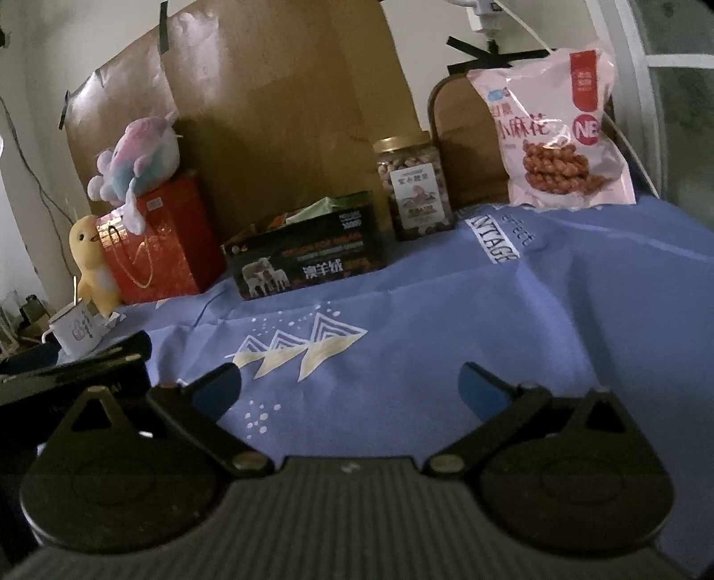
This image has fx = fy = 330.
how far away is pixel (614, 304) from the camera in this shot
I need it in cm.
roughly 19.6 centimetres
Can you tell how far pixel (181, 41) is from the camera? I need it in cm.
roughly 42.3 centimetres
Which one is more distant from the lens: pixel (337, 176) or pixel (527, 396)?
pixel (337, 176)
How far away does pixel (156, 348) sit from the point where this was shot? I need it in cm.
roughly 35.9 centimetres
Of the two, pixel (101, 328) and pixel (302, 7), which is closest to the camera?
pixel (302, 7)
What is the direct line distance between pixel (156, 348) and pixel (101, 328)? I need it in cm.
roughly 24.7 centimetres
